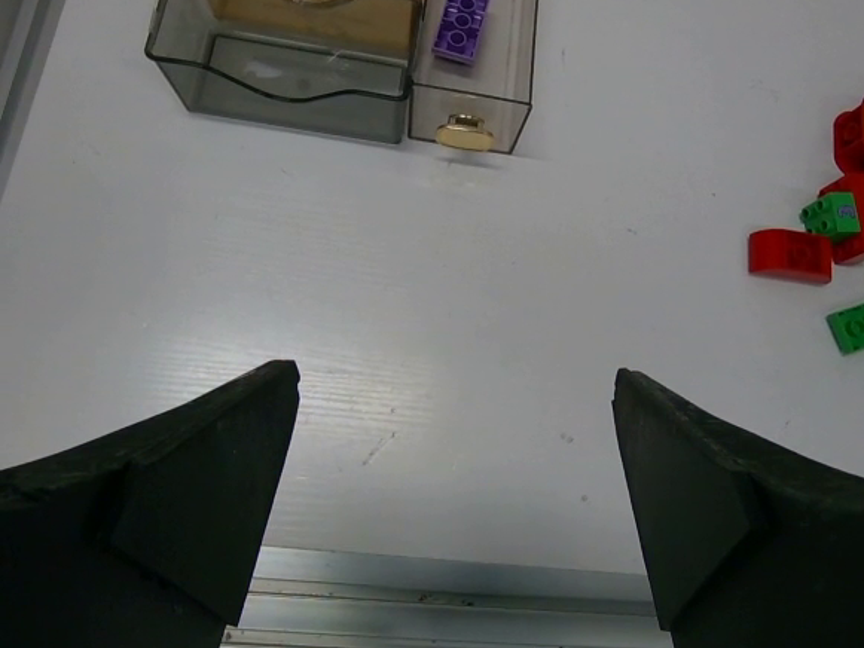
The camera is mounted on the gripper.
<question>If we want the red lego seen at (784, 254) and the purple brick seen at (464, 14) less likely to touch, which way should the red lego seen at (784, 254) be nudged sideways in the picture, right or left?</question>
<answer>right</answer>
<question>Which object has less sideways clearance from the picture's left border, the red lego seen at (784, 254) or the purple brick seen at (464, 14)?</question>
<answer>the purple brick</answer>
